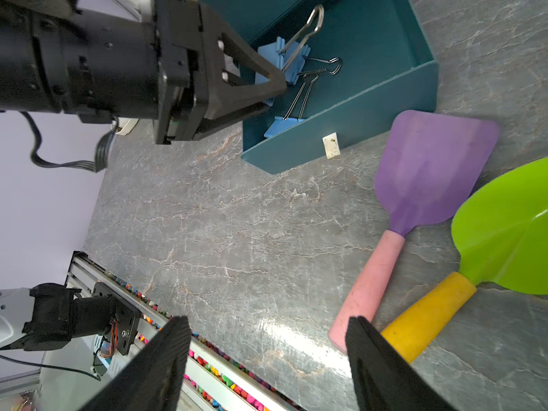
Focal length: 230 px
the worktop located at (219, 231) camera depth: 33.5 centimetres
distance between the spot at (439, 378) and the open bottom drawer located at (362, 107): 20.7 centimetres
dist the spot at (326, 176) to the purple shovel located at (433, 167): 9.9 centimetres
